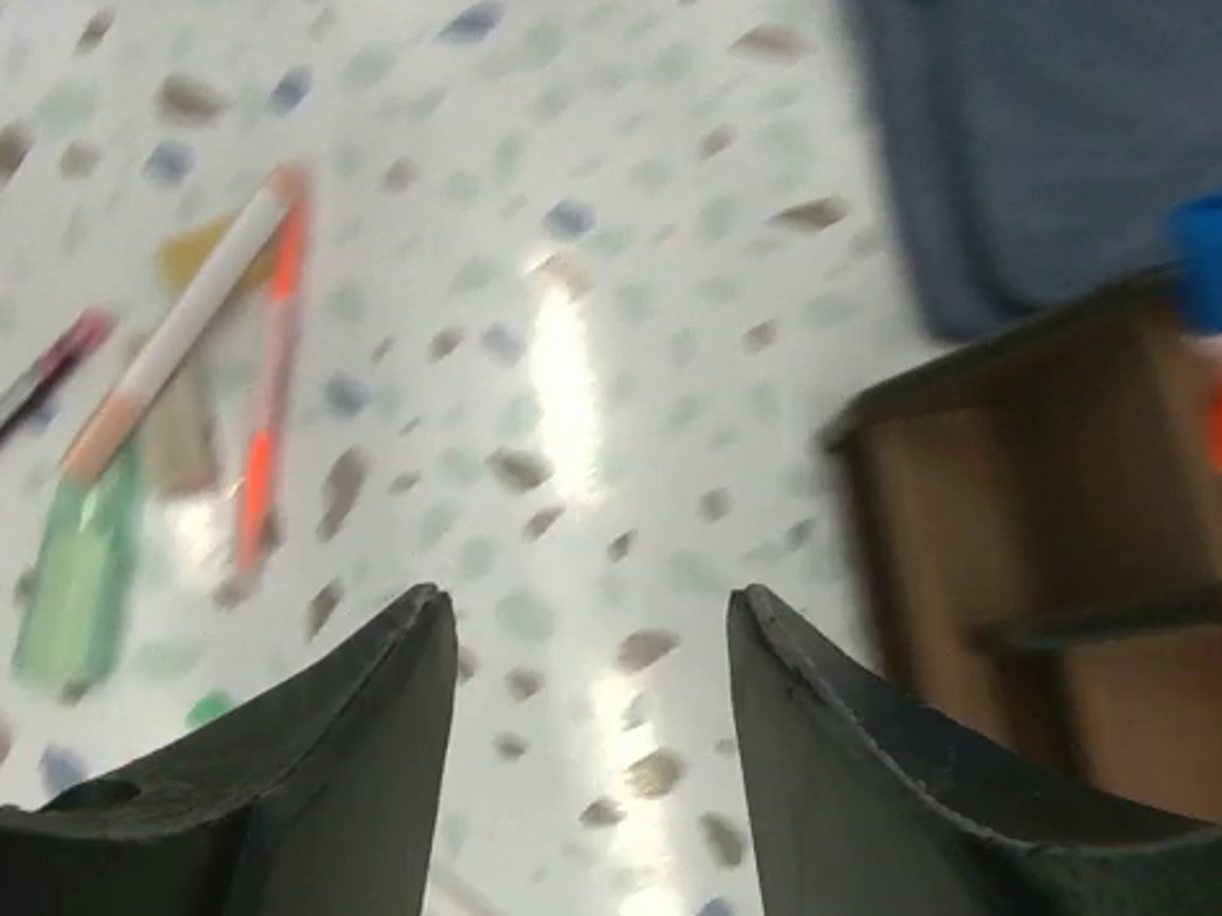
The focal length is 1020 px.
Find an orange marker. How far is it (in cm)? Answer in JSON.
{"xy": [286, 271], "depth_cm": 35.2}
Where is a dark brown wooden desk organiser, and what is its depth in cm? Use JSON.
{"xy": [1122, 683], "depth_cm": 26.1}
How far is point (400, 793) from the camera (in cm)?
11.0
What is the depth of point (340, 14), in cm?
38.1
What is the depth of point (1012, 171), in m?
0.373
